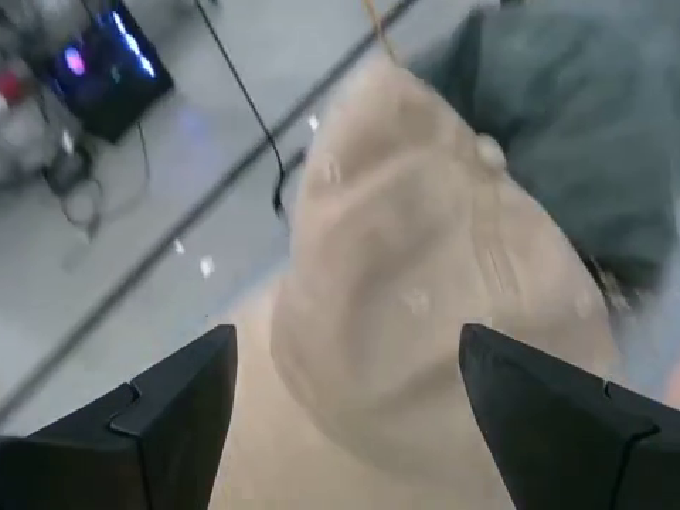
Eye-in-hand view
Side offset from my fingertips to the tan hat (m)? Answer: 0.041 metres to the right
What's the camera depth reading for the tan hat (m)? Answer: Roughly 0.180 metres
